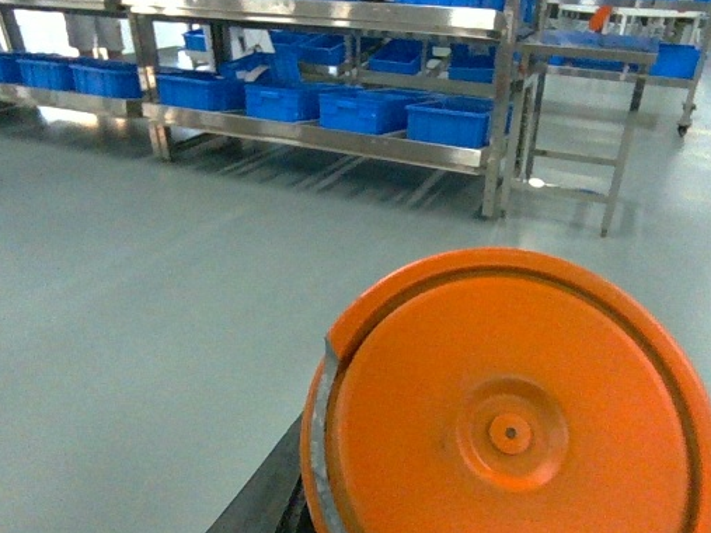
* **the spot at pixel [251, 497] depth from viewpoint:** 7.0 centimetres.
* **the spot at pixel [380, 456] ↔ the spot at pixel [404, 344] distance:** 1.4 centimetres.
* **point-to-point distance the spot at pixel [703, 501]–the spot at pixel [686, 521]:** 0.3 centimetres.
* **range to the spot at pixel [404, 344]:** 6.8 centimetres.
